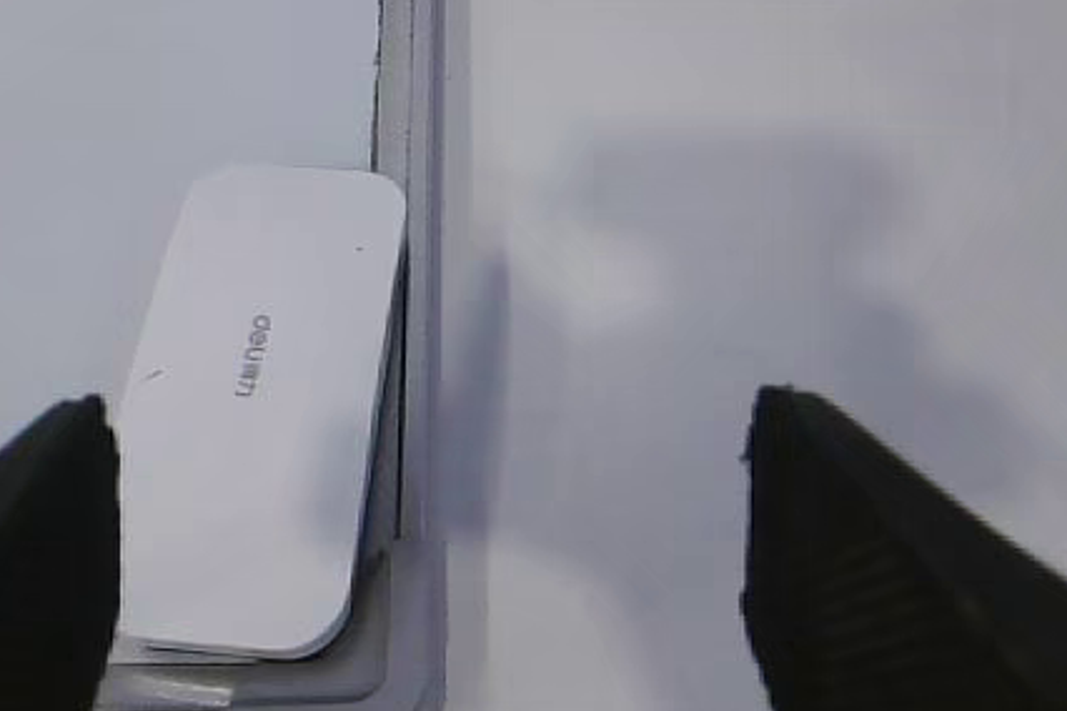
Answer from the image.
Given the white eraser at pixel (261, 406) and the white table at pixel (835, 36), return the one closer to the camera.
the white eraser
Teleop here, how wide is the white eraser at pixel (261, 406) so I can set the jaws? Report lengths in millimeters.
I'd estimate 63 mm.
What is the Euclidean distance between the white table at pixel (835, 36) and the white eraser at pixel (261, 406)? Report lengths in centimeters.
My estimate is 23.5 cm.
